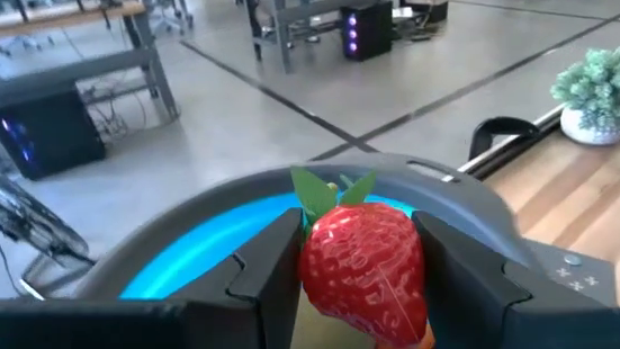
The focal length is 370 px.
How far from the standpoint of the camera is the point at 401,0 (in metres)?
4.287

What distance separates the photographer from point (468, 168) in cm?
53.8

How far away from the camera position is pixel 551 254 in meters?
0.245

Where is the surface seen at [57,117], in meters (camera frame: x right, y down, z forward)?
(-1.561, -0.352, 2.292)

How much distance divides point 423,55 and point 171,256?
3.870 metres

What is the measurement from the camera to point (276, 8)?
3.536 meters

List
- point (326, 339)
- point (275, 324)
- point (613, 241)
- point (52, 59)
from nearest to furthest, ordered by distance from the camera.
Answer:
point (275, 324), point (326, 339), point (613, 241), point (52, 59)

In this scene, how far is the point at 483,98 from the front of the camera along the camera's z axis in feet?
8.915

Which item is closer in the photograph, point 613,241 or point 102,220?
point 613,241

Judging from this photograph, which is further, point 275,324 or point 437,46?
point 437,46

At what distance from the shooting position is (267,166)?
7.468 feet

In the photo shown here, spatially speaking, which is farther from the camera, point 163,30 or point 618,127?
point 163,30

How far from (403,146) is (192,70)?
264.6 centimetres

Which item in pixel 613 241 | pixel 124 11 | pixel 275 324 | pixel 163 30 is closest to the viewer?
pixel 275 324

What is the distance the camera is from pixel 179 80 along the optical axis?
3737mm

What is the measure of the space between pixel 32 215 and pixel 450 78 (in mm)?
2992

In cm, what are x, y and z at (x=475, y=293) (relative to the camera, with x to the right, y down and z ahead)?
(3.1, 2.2, 6.7)

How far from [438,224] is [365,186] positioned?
0.025m

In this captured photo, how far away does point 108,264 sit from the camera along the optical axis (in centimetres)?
17.4

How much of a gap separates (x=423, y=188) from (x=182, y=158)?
7.973 feet

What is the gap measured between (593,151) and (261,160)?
1.930 m

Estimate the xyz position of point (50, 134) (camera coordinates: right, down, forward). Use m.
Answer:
(-1.618, -0.249, 2.307)

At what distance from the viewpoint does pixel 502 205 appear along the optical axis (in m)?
0.181
